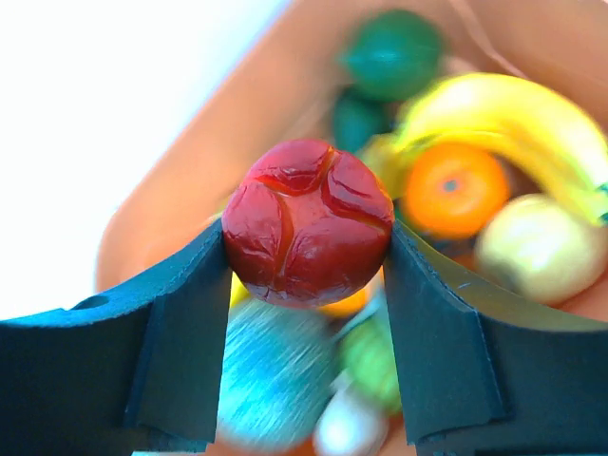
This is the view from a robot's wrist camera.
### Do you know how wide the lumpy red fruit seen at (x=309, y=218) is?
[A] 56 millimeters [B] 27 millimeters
A

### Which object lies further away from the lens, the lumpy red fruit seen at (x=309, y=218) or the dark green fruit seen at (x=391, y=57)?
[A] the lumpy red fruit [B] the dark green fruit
B

